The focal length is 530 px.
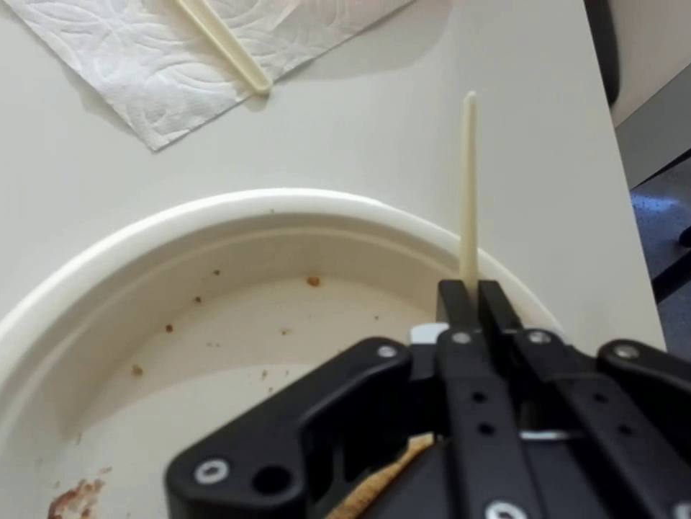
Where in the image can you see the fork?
(470, 194)

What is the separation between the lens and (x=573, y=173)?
27.2 centimetres

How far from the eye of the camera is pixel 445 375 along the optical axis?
0.343ft

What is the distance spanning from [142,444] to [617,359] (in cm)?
13.7

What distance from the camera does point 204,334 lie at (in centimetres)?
18.4

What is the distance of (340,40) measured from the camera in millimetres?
265

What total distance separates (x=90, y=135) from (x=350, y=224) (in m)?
0.106

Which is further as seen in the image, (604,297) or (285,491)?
(604,297)

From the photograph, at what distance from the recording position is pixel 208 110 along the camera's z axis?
226 mm

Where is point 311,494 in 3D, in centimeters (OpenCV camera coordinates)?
(-0.6, 4.2, 9.4)

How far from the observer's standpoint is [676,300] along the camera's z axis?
1.528m

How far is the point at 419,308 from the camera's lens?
209 mm

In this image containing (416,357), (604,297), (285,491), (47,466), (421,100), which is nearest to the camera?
(285,491)

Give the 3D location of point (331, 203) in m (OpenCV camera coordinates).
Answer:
(-0.005, -0.020, 0.193)

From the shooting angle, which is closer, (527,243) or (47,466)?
(47,466)

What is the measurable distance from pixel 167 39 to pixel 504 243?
17.5 cm

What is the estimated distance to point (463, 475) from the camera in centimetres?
7.5

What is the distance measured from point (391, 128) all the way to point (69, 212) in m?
0.141
